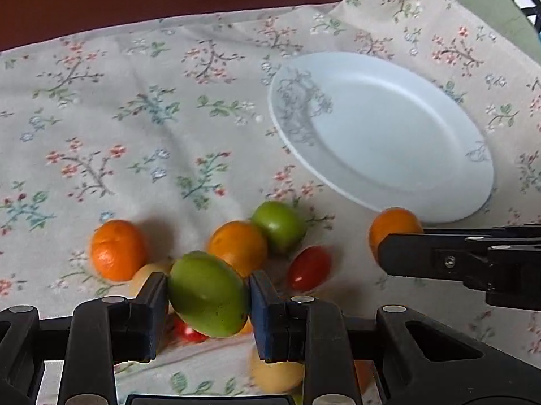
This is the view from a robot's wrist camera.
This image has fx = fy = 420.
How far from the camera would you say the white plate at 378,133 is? 13.1 inches
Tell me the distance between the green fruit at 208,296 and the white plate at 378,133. 9.9 inches
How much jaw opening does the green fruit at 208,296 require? 1.3 inches
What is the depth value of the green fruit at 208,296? 5.5 inches
